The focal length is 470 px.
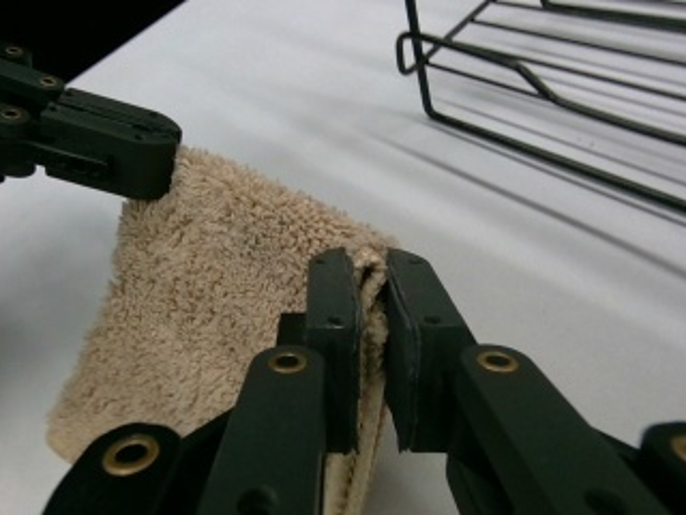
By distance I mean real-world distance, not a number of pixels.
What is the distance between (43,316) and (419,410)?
0.231 meters

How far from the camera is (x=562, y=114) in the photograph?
0.222 meters

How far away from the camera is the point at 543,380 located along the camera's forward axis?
0.214 feet

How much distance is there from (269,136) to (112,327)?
144 mm

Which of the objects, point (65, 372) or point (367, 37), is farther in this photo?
point (367, 37)

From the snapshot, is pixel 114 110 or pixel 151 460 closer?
pixel 151 460

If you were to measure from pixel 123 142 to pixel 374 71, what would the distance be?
180mm

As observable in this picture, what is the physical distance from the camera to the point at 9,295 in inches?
9.96

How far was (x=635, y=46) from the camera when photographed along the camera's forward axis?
0.774 ft

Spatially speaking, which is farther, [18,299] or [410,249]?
[18,299]

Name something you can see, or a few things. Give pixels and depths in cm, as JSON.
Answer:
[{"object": "towel", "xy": [219, 277], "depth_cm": 15.5}]

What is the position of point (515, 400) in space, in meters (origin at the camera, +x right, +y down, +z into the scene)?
(0.022, 0.019, 0.061)

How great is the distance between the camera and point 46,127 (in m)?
0.138

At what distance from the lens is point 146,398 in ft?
0.558

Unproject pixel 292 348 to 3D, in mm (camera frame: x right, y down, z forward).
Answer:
(-8, 14, 72)

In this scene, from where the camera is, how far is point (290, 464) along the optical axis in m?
0.051

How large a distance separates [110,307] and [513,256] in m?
0.160

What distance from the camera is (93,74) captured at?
1.259 feet
